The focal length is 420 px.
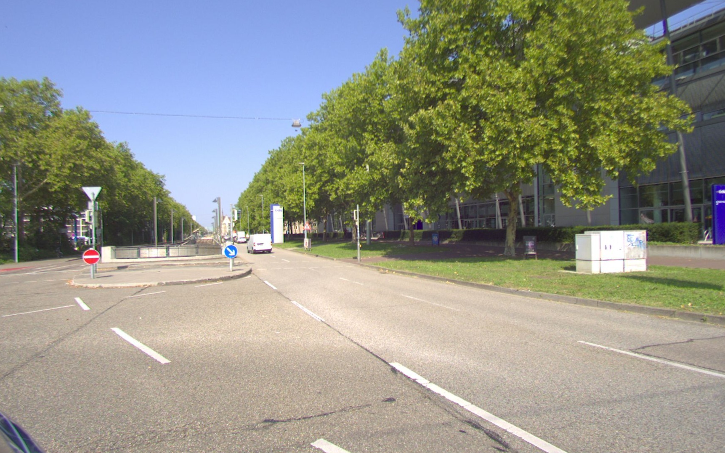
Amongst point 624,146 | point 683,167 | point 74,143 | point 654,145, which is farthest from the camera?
point 74,143

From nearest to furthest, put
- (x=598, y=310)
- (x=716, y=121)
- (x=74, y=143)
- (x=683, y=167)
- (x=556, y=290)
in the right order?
(x=598, y=310) < (x=556, y=290) < (x=683, y=167) < (x=716, y=121) < (x=74, y=143)

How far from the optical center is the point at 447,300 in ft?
36.3

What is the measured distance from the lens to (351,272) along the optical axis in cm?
2058

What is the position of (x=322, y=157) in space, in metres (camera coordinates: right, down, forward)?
(-4.34, -7.27, 45.73)

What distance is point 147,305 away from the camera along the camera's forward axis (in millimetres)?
10318

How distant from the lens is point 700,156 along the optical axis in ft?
108

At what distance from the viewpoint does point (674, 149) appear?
2051cm

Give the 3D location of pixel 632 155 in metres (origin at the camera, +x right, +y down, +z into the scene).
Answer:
(13.09, -3.35, 20.71)

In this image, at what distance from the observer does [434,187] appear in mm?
22355

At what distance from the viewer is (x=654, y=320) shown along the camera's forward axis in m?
8.22

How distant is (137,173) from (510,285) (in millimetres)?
74856

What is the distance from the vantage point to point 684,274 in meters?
14.9

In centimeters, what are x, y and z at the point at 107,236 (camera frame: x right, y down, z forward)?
(-4484, 167, 7255)

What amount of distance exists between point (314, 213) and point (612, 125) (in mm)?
35111

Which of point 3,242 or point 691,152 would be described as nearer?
point 691,152

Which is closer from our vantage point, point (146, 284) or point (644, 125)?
point (146, 284)

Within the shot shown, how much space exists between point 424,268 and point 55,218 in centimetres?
5026

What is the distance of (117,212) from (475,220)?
65303mm

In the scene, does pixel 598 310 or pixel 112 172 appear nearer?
pixel 598 310

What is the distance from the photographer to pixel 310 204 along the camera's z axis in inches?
1751

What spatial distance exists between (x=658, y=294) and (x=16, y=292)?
20.4 meters

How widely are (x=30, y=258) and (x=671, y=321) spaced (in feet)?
160
